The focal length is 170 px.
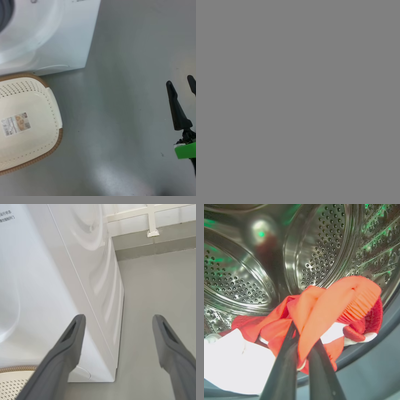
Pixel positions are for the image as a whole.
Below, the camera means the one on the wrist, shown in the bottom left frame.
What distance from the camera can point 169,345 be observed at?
0.270ft

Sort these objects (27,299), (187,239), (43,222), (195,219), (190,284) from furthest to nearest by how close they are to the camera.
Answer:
(195,219), (187,239), (190,284), (27,299), (43,222)

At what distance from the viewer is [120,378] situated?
1.606 feet

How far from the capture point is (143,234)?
112.2cm

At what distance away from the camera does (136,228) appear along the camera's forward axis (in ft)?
3.77

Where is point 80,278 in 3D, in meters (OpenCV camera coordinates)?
(-0.033, -0.045, 0.323)

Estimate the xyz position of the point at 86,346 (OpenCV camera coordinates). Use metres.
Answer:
(-0.026, 0.095, 0.362)

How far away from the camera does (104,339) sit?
0.41 meters

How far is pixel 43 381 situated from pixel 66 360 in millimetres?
15

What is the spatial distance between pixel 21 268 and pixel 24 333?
0.530 ft

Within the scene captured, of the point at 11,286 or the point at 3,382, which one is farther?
the point at 3,382

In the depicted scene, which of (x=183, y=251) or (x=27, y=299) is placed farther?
(x=183, y=251)

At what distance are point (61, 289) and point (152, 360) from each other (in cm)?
37.9

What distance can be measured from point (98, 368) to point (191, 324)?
14.14 inches

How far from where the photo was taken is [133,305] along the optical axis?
0.72 m

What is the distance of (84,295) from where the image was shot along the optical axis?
0.33m

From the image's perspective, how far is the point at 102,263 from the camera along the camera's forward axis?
1.566 ft

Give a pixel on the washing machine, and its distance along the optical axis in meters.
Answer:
[41, 272], 0.255 meters
